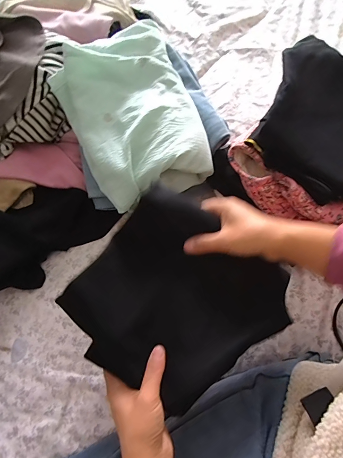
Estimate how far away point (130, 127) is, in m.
0.439
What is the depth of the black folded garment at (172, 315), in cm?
36.0
